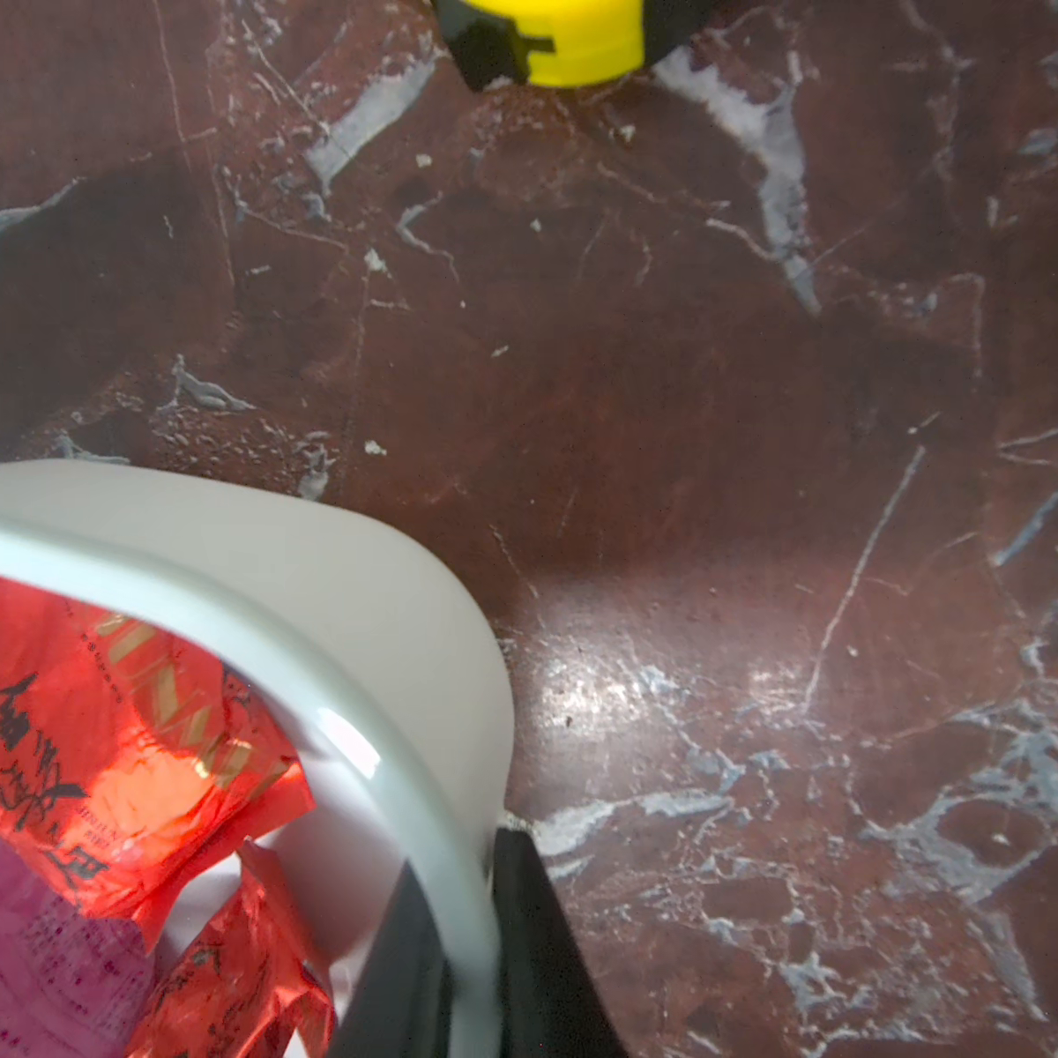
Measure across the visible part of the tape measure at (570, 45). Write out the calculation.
True size ≈ 4.0 cm
Edge pixels: (448, 45), (677, 45)
Apparent size = 677 - 448 = 229 px
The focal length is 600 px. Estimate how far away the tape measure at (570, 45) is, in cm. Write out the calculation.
Distance = focal length · true size / apparent size = 600 · 4.0 / 229 = 10.5 cm
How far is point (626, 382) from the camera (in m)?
0.131
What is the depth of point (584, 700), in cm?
15.0
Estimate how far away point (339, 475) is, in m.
0.149
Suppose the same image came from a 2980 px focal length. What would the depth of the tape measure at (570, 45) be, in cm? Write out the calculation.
Distance = focal length · true size / apparent size = 2980 · 4.0 / 229 = 52.1 cm
